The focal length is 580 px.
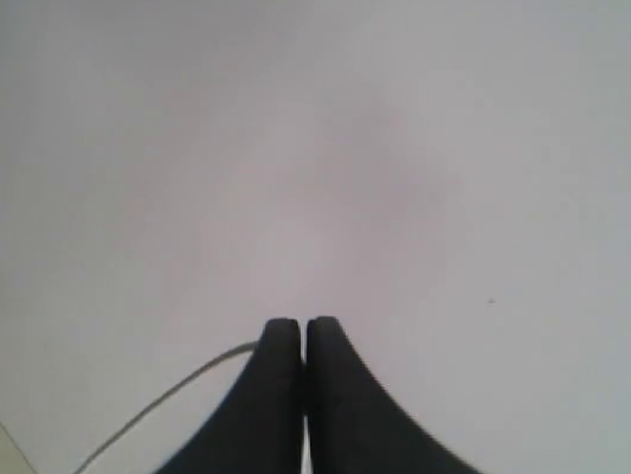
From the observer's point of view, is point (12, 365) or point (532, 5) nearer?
point (532, 5)

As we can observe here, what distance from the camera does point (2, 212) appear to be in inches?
26.23

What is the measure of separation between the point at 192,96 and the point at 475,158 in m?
0.269

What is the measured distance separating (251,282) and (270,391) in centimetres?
46.6

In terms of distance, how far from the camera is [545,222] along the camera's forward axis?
1.491 ft

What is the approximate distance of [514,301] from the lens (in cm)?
47.0

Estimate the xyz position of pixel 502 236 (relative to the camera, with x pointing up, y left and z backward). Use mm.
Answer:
(1, -146, -466)

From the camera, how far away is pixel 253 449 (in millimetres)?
74

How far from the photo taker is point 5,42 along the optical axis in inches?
24.96

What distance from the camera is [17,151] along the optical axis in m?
0.647

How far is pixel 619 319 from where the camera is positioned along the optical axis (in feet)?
1.467

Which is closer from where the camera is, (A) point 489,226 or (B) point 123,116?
(A) point 489,226

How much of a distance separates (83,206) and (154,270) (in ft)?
0.365

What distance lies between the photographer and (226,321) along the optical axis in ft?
1.860

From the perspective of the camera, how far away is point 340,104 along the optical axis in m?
0.497

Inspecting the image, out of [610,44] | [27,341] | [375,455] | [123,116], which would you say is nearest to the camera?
[375,455]

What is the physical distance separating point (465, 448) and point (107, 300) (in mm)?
380

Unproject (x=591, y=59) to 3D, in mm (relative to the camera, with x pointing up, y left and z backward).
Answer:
(129, -201, -429)

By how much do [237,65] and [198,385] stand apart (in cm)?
31.5

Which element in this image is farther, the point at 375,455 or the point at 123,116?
the point at 123,116

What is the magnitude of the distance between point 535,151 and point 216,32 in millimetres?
300

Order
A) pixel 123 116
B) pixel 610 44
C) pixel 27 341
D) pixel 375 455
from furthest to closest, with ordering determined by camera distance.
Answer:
pixel 27 341 > pixel 123 116 > pixel 610 44 > pixel 375 455

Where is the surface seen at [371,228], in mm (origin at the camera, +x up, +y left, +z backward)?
(8, -48, -501)
